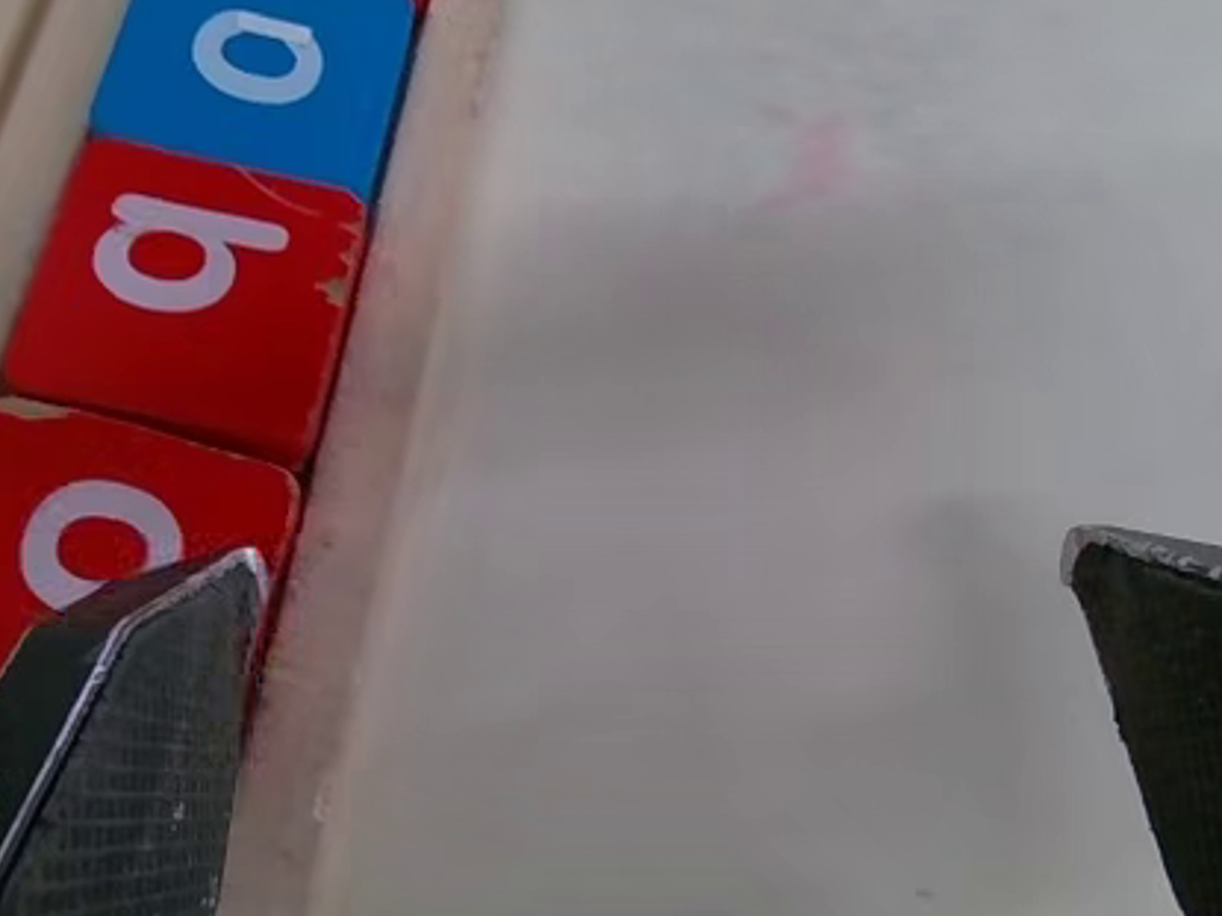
Tell me the distance from the viewpoint to the red tile near 189,298. -> 12.2 cm
Planning a pinch grasp: is the red tile near 189,298 narrower than the 2 cm finger gap? -> no
